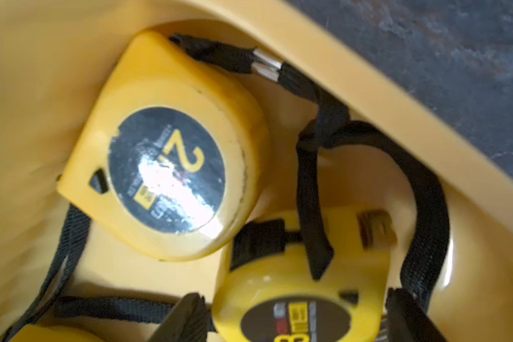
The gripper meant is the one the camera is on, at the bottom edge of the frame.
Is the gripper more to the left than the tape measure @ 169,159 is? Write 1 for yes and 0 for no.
0
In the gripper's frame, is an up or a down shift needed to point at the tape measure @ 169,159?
Up.
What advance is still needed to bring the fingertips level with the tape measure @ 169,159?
Approximately 1.6 cm.
